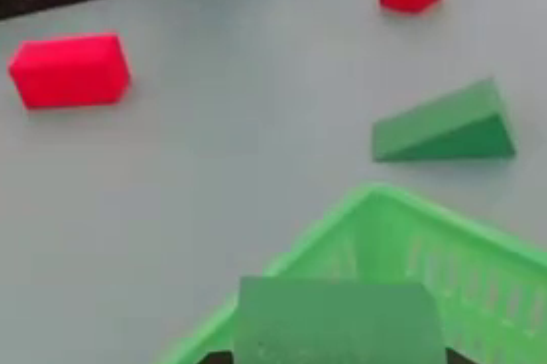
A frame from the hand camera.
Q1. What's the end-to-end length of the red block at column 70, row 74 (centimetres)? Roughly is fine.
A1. 6

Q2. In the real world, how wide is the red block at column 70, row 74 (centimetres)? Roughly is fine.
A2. 4

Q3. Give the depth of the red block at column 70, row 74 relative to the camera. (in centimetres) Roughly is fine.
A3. 36

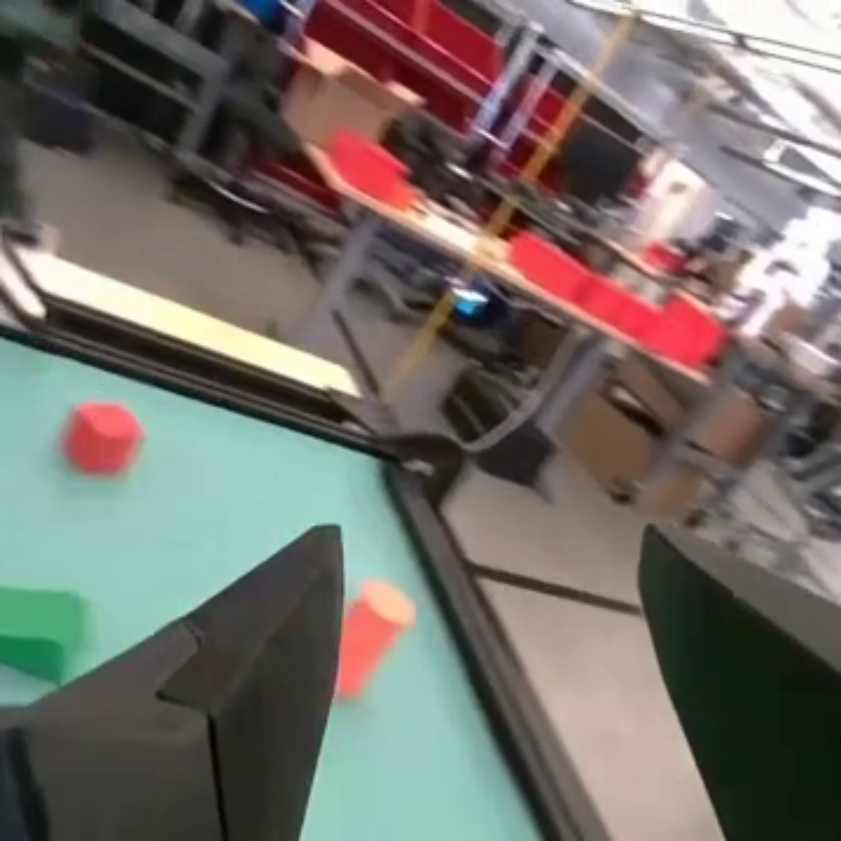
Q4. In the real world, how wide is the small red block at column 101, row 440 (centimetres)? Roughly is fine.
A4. 4

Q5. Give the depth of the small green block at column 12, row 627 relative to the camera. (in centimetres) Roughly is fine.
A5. 30

